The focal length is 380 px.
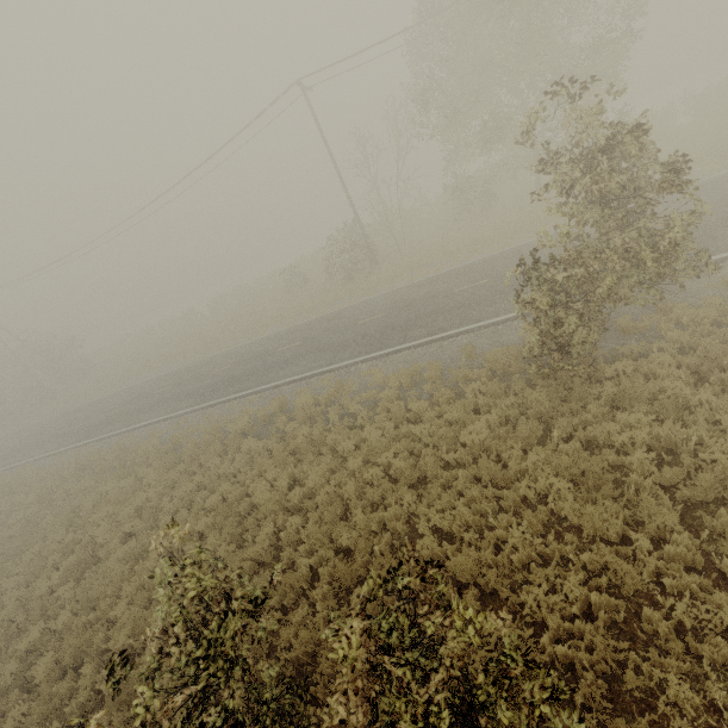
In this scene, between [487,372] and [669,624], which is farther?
[487,372]

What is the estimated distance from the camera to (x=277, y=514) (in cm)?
1016

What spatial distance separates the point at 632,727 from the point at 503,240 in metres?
19.9

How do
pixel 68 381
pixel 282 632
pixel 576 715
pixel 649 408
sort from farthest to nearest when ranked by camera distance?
pixel 68 381, pixel 649 408, pixel 282 632, pixel 576 715

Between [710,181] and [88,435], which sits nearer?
[710,181]

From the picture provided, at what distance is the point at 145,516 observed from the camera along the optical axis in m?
12.7

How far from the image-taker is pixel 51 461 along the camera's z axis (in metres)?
22.9

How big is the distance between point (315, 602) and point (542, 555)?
14.9 feet

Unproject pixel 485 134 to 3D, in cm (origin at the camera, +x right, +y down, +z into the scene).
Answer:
(673, -1276, 2103)

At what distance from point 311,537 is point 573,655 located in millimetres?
5411

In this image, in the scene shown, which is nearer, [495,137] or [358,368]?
[358,368]

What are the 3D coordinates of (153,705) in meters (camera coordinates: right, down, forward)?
(-2.06, 3.33, 3.74)

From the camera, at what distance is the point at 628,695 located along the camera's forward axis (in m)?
4.95

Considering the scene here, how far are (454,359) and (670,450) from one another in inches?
258

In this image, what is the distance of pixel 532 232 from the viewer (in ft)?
65.7

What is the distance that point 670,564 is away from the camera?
5.60m

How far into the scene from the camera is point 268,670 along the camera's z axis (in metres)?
4.63

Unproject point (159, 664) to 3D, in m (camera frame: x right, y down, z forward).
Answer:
(-2.19, 3.21, 4.10)

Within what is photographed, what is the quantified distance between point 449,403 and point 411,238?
70.7 ft

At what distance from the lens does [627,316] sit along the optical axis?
1030 cm

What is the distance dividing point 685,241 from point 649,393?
353cm

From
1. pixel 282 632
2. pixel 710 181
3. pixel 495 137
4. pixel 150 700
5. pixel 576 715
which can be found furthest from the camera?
pixel 495 137
